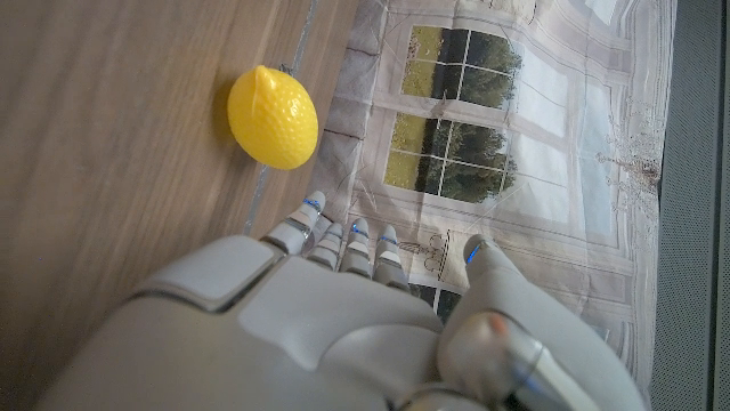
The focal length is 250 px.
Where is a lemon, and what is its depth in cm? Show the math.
Location: (272, 117)
Edge pixels: (242, 149), (304, 88)
Span in pixels = sqrt((304 - 242)^2 + (149 - 88)^2) = 87 px
Actual span ≈ 5.6 cm
Depth = focal length * actual span / span in pixels = 250 * 5.6 / 87 = 16.1 cm
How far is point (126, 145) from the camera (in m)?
0.11
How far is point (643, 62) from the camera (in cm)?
65.4
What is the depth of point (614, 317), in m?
0.54
